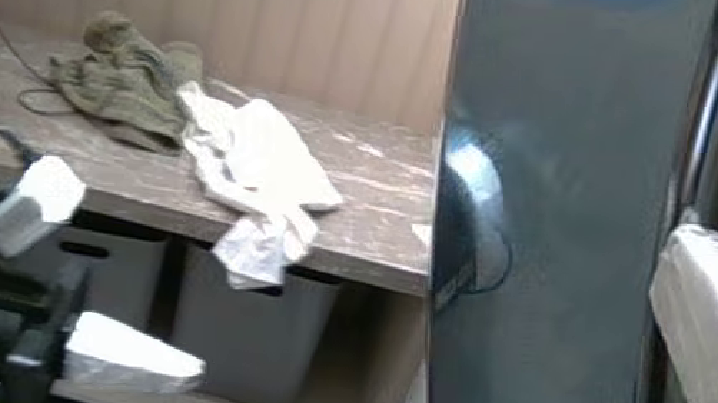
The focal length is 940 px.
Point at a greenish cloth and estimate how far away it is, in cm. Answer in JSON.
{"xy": [117, 82], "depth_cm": 138.7}
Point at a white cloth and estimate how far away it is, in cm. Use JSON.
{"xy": [258, 167], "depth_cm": 131.9}
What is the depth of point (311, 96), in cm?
162.8
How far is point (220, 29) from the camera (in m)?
1.589
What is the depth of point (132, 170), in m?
1.312
